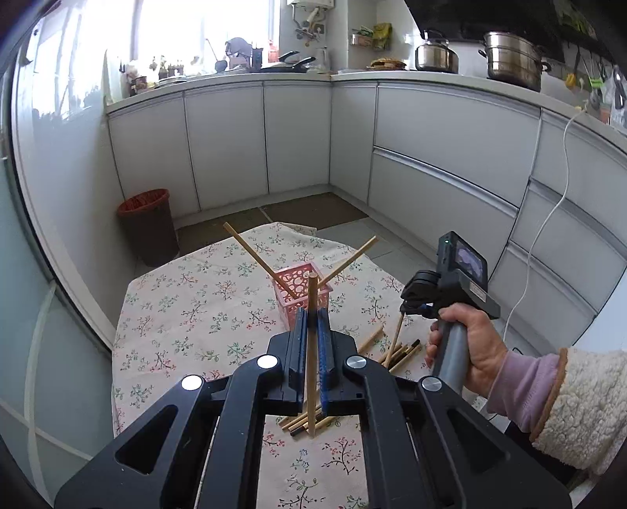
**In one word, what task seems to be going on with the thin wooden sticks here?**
Sorting

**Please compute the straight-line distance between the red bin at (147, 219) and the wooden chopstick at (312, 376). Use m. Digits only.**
0.978

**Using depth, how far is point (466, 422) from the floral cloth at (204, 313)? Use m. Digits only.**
0.459

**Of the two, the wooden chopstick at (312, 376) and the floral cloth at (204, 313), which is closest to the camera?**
wooden chopstick

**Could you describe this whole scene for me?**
A dark two-fingered gripper holds a wooden stick upright over a table covered with a patterned cloth, where a small pink holder and more sticks sit. On the right, a hand in a fleecy sleeve grips a handheld device with a small screen. Behind is a kitchen with pale cabinets, metal pots on the counter, a bright window and a dark brown bin on the floor.

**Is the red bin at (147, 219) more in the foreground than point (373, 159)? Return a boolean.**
True

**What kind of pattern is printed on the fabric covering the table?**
Small red and green floral sprigs

